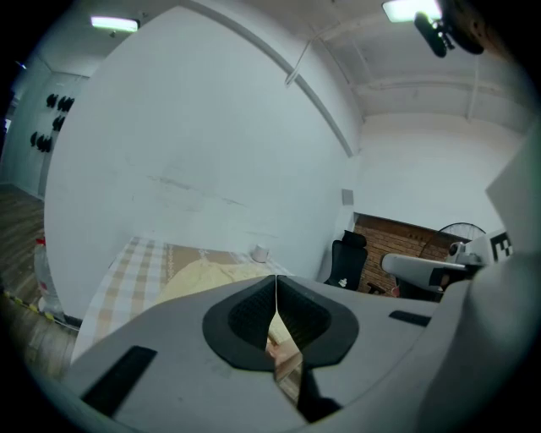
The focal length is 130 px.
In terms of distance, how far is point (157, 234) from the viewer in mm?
470

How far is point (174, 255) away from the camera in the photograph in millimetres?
442

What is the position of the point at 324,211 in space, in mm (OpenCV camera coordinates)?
(545, -45, 1294)

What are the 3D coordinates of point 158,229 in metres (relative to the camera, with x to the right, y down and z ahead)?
(-0.526, 0.066, 0.470)

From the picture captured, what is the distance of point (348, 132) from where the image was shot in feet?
4.17

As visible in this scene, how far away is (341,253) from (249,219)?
1190 mm

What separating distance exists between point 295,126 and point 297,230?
831 millimetres

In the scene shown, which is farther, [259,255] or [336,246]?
[336,246]

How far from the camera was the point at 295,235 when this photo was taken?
1.07m

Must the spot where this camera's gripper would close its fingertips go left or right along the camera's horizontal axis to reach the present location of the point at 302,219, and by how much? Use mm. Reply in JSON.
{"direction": "right", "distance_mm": 248}

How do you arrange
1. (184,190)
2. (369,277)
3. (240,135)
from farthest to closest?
(369,277)
(240,135)
(184,190)

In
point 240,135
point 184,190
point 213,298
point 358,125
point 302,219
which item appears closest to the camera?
point 213,298

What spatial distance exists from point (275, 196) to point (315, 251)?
86.9cm

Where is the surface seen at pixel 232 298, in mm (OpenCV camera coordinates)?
(-26, 54, 72)

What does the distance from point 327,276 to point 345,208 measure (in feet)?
3.12

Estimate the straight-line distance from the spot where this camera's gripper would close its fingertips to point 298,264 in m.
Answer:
1.20

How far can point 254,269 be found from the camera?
2.007 ft

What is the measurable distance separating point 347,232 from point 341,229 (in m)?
0.13

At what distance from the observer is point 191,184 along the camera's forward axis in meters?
0.53

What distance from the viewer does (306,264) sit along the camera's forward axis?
129.0 cm

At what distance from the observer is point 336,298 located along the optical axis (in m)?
0.07

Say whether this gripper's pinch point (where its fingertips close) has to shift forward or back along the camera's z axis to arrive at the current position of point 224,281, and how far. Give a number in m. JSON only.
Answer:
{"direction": "forward", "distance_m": 0.323}

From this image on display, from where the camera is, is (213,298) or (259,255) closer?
(213,298)

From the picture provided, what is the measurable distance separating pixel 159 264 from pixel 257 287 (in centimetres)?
47.8

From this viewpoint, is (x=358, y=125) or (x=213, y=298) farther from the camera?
(x=358, y=125)

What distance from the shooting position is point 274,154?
0.78 m

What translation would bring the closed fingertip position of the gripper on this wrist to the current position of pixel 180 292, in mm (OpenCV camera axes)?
(-274, 169, 177)
